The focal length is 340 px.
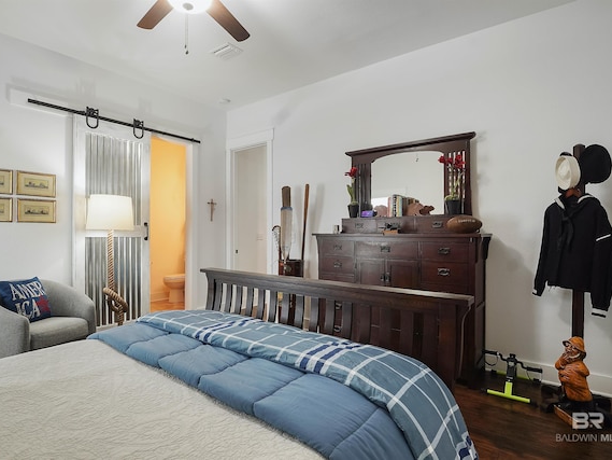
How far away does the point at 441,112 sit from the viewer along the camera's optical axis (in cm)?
329

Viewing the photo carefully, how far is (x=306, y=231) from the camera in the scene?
14.0ft

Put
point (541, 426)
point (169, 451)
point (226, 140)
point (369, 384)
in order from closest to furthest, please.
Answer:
point (169, 451) < point (369, 384) < point (541, 426) < point (226, 140)

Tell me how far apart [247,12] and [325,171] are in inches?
72.8

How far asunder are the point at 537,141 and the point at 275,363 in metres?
2.78

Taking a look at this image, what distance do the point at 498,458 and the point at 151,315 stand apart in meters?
2.03

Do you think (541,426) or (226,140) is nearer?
(541,426)

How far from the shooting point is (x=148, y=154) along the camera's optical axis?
4.12 metres

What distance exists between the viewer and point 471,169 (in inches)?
122

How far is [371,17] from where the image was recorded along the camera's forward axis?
287cm

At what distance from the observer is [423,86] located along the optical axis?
3.40 meters

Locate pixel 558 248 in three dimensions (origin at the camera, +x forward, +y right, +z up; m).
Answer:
(2.42, 1.75, -0.13)

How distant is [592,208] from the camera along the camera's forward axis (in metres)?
2.31

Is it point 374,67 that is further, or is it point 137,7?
point 374,67

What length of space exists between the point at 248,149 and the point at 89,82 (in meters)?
2.05

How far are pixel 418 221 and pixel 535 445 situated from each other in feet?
5.96

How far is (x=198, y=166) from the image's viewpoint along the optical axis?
4.69 metres

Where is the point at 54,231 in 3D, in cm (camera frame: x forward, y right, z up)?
(336, -249, -1)

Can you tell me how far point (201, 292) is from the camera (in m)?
4.66

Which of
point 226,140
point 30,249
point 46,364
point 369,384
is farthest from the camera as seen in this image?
point 226,140

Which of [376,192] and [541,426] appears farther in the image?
[376,192]

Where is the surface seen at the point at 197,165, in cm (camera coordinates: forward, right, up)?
(468, -149, 88)

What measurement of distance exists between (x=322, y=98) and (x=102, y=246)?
3.01m
